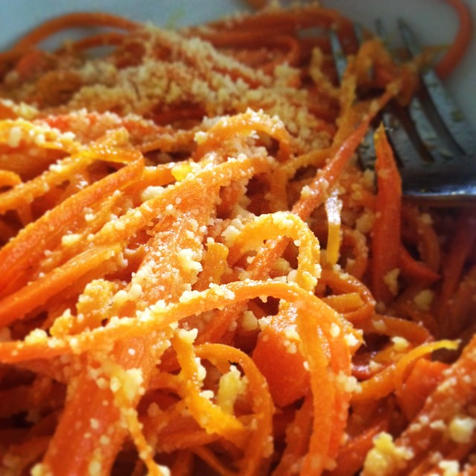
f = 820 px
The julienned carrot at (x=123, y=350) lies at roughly 16 centimetres from the camera.
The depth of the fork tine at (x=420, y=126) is 23 centimetres.
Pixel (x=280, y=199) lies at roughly 21 centimetres from the camera.
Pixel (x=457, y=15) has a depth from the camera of 26 centimetres.
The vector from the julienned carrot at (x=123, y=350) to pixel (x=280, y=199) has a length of 6 centimetres.
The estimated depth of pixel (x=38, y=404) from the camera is 18 centimetres.
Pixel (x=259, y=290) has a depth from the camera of 17 centimetres.
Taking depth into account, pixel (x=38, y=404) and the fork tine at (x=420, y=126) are 13 centimetres apart.
